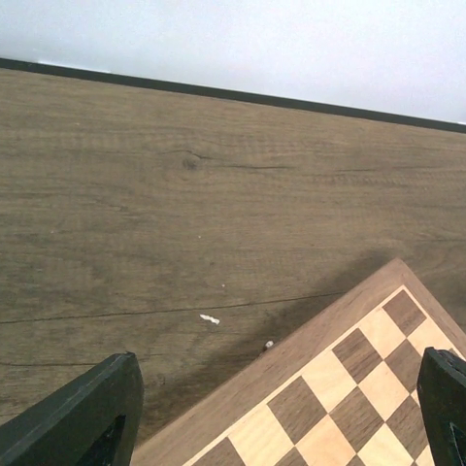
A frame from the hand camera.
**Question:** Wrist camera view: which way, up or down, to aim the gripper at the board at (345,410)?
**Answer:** Looks like down.

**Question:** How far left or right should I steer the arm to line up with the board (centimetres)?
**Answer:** Roughly 4.4 cm right.

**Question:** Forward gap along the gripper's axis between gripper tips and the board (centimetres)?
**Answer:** Looks like 11.0 cm.

